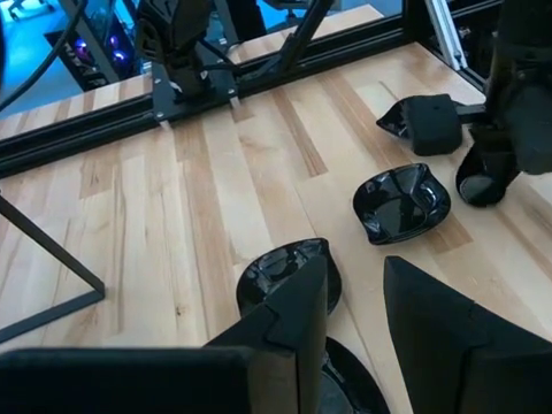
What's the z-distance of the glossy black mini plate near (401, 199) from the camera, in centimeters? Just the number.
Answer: 36.1
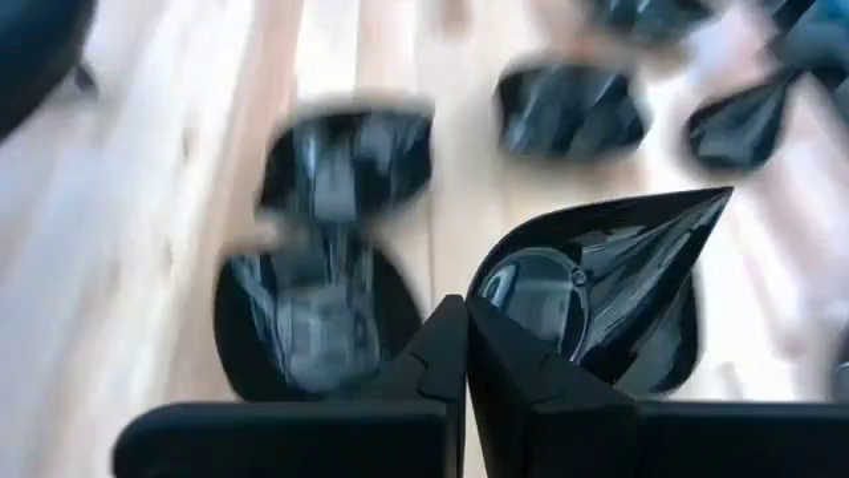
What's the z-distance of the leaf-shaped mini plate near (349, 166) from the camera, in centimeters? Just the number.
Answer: 22.6
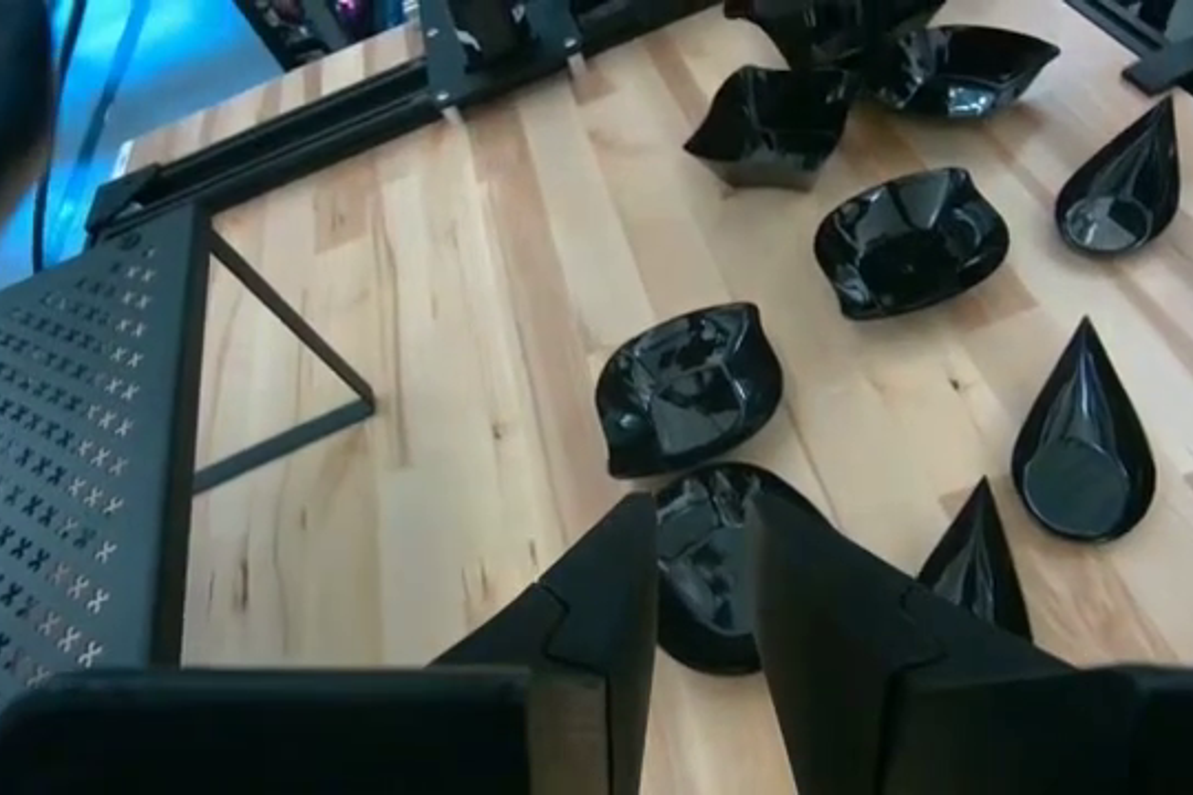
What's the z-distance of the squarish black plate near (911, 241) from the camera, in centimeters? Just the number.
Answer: 36.2
